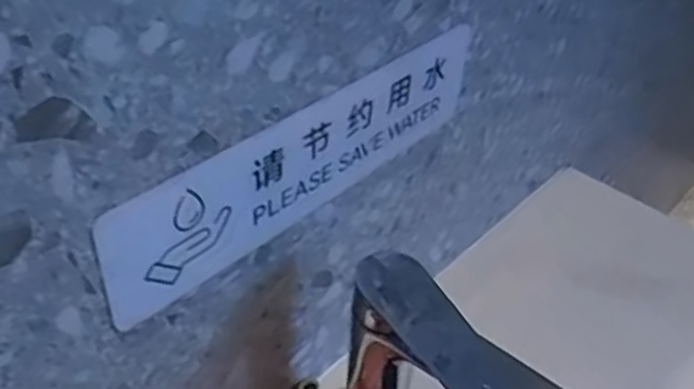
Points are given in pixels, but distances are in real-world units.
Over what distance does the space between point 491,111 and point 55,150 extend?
0.394 m

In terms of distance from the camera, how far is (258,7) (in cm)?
34.3

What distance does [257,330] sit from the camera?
48.5cm

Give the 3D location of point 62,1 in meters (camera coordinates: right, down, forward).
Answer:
(-0.104, -0.071, 0.266)

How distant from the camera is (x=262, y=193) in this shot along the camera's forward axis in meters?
0.413

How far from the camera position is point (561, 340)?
73.3 cm

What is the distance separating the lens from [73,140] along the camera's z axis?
0.299 m

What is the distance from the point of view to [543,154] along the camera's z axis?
0.759 m

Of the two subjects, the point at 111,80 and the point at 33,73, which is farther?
the point at 111,80

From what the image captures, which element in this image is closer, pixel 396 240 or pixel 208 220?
pixel 208 220

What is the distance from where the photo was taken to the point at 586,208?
76.2 cm

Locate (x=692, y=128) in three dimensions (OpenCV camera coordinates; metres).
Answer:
(0.792, -0.152, 1.662)

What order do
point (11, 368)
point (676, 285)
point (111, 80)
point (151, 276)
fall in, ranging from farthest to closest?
point (676, 285) > point (151, 276) > point (11, 368) > point (111, 80)

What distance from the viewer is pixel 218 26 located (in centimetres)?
33.0

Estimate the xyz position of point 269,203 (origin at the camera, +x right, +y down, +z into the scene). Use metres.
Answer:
(-0.045, 0.005, 0.422)

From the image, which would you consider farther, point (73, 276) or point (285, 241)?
point (285, 241)

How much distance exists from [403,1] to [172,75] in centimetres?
17.0

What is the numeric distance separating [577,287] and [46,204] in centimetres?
56.2

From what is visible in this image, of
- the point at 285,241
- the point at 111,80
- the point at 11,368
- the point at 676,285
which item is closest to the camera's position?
the point at 111,80

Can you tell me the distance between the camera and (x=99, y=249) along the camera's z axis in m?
0.339

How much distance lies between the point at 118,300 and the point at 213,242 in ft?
0.197

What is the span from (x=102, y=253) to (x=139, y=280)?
0.033m

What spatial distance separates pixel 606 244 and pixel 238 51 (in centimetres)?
51.0
